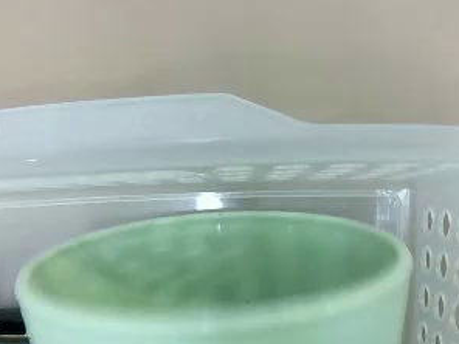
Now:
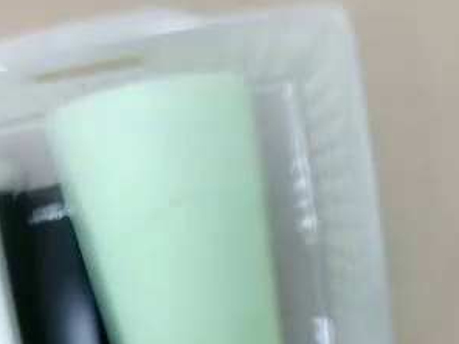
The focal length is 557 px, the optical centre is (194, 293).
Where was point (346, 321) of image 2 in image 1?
out of view
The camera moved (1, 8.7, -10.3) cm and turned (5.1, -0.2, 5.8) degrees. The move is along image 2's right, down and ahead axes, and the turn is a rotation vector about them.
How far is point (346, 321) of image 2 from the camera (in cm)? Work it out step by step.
Same point in image 1: out of view, so can't triangulate
Depth by eye ~ 26.6 cm
